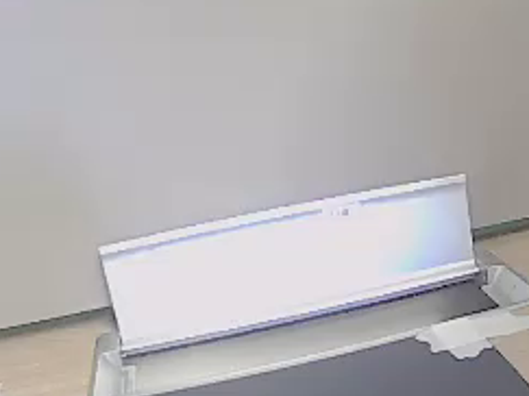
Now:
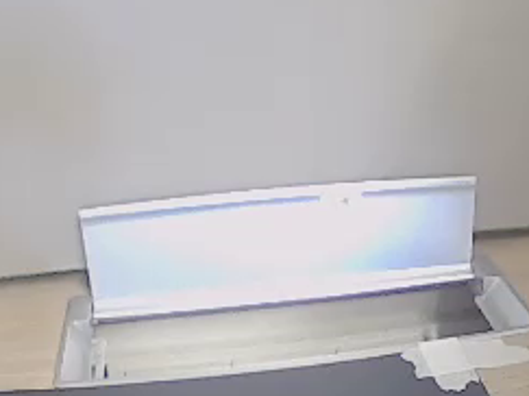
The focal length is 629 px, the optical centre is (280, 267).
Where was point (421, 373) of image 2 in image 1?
[435, 348]
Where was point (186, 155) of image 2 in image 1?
[192, 185]
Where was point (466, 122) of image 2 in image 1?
[447, 124]
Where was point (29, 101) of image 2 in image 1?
[42, 147]
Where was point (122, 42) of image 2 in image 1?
[122, 85]
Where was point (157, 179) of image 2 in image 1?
[169, 211]
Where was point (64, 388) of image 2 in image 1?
out of view
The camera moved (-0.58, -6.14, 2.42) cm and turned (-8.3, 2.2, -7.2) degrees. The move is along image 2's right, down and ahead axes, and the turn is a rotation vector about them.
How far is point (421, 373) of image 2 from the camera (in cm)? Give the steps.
Same point in image 1: (435, 348)
Lens distortion: too large to triangulate
Depth: about 39.2 cm
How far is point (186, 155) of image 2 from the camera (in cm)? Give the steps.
Same point in image 1: (192, 185)
Lens distortion: small
With the camera's turn undone = (192, 185) rotated by (8.3, -2.2, 7.2) degrees = (181, 77)
Parallax in y = 77 - 155 = -78 px
Pixels from centre = 77 - 267 = -190 px
Depth = (focal length * move down - pixels from centre * move ahead) / parallax = (629 * (-6.14) - (-190) * 2.42) / (-78) = (-3862.06 - (-459.8)) / (-78) = -3402.26 / (-78) = 43.6 cm
